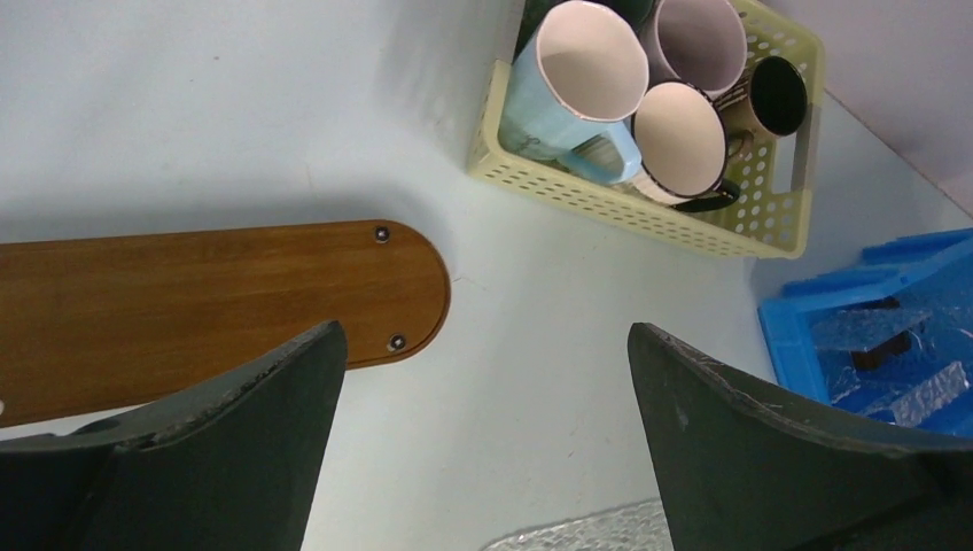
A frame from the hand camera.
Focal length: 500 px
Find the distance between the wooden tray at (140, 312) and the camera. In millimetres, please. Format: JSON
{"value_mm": 292}
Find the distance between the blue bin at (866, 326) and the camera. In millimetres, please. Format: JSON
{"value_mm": 438}
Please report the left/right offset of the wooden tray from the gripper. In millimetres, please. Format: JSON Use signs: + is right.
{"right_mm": -206}
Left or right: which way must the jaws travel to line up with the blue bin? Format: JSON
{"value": "right"}
